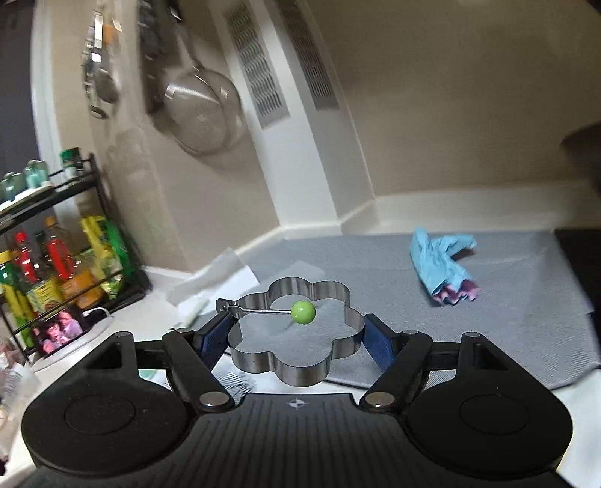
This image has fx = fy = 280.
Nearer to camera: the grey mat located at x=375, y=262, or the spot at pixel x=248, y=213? The grey mat located at x=375, y=262.
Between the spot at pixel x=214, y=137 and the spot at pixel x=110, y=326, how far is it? 44.4 centimetres.
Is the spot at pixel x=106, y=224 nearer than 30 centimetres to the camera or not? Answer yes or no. No.
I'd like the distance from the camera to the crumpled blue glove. 26.2 centimetres.
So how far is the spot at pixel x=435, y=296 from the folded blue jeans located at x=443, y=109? Can't see any folded blue jeans.
